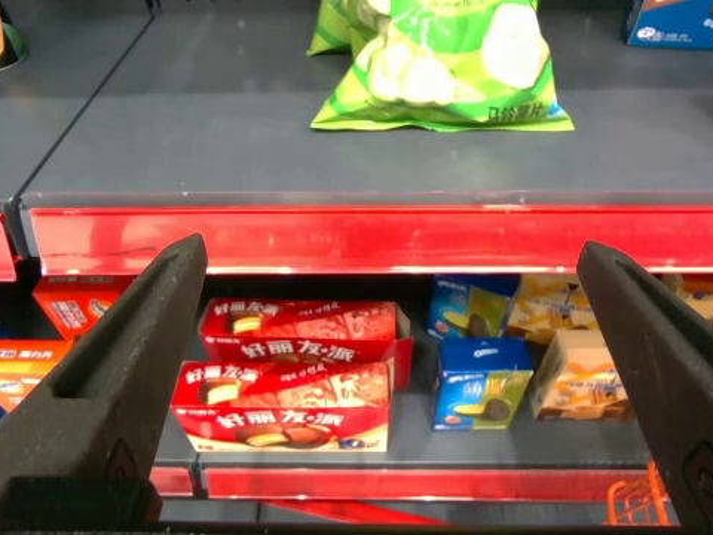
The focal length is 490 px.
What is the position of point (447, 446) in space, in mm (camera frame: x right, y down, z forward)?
(109, 212, 574)

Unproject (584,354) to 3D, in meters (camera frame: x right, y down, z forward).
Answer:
(0.250, 0.095, 0.529)

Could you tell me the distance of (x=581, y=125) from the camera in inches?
13.76

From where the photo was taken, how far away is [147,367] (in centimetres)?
8.7

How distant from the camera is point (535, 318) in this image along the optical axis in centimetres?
59.4

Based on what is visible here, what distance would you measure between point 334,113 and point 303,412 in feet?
1.053

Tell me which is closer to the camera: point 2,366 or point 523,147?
point 523,147

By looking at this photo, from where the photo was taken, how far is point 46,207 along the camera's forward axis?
28.3 cm

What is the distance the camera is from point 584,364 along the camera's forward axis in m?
0.538

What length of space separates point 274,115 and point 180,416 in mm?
341

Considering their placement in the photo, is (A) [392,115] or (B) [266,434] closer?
(A) [392,115]

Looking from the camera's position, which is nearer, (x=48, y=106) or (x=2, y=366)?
(x=48, y=106)

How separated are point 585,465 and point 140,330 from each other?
23.88 inches

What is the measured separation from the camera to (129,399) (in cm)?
8.0

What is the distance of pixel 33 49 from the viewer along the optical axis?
42.6cm

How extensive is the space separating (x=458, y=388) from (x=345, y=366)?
12.8 cm

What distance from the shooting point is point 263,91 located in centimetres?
37.3

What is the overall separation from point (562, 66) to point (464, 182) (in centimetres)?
20.3

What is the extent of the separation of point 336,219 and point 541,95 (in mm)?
159

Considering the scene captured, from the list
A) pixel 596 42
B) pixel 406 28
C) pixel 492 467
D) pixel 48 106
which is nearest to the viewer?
pixel 406 28

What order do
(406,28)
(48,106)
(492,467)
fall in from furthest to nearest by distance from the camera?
(492,467), (48,106), (406,28)

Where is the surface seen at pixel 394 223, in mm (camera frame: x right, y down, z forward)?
(23, -26, 291)

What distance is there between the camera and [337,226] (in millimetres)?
290
